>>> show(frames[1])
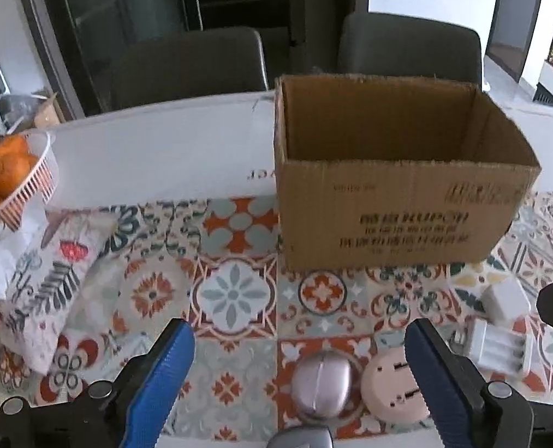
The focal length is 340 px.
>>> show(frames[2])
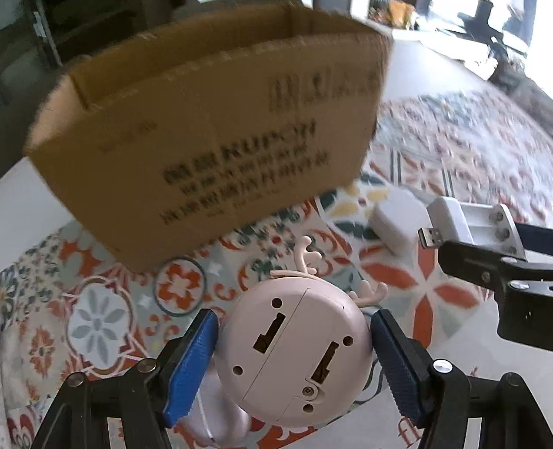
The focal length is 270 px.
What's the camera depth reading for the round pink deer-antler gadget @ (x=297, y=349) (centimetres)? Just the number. 10
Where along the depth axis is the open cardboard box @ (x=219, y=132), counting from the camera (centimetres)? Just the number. 14
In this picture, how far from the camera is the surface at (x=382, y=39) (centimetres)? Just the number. 13
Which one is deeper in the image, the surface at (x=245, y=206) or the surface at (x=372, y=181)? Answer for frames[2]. surface at (x=372, y=181)
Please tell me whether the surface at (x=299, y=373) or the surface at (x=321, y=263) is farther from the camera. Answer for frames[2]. surface at (x=321, y=263)
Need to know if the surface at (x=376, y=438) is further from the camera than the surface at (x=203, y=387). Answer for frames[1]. No.
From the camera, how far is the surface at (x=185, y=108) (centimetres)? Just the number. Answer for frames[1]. 62
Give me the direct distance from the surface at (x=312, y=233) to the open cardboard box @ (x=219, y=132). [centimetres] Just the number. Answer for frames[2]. 12
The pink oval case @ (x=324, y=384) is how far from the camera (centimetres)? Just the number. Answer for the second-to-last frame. 25
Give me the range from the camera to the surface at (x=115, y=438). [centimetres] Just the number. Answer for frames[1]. 6
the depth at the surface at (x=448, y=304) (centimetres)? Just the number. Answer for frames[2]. 19
